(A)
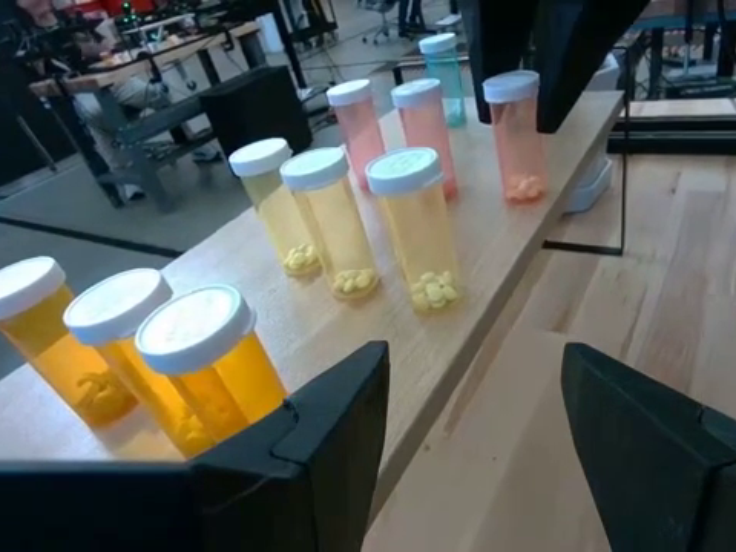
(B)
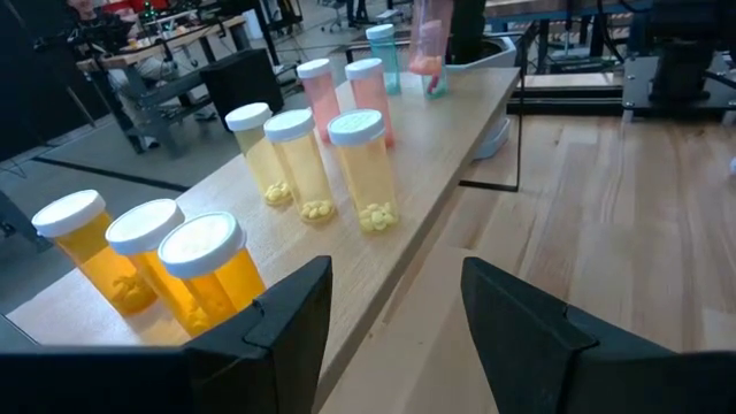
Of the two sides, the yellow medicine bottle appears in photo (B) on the left.
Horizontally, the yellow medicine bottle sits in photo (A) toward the left.
